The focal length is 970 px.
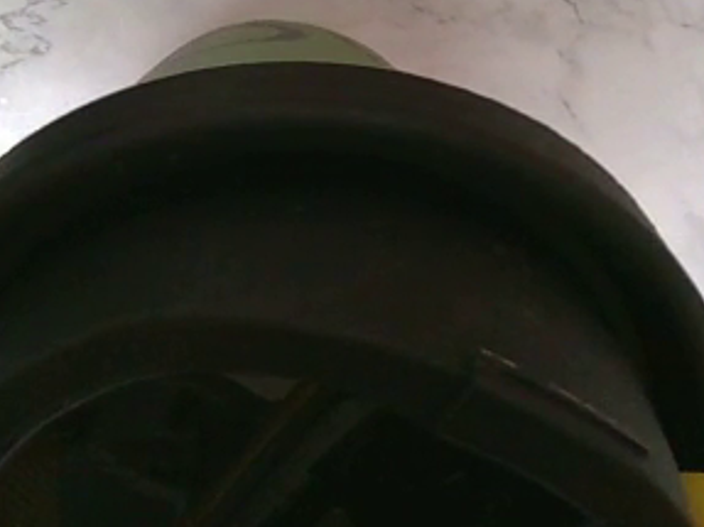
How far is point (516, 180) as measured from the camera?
0.259ft

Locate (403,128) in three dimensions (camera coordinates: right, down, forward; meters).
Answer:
(0.004, -0.011, 0.076)

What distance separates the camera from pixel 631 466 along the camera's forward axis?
2.81 inches

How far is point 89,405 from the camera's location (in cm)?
7.4

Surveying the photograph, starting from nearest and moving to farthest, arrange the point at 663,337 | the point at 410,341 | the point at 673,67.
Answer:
the point at 410,341, the point at 663,337, the point at 673,67

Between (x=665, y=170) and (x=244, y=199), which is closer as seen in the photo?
(x=244, y=199)

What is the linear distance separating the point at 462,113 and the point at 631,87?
0.444ft

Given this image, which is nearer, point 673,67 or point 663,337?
point 663,337

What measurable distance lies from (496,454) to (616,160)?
151 millimetres

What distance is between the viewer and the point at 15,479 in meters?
0.076

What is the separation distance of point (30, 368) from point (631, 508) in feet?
0.146

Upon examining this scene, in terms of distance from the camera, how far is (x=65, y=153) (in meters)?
0.077

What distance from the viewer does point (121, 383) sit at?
0.070 meters

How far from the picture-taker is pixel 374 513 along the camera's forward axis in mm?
78

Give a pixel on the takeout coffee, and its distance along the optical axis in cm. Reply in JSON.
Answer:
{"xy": [285, 295], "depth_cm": 6.8}

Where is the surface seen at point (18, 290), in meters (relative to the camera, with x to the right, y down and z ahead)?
(-0.028, 0.002, 0.079)

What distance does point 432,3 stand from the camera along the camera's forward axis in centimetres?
19.1
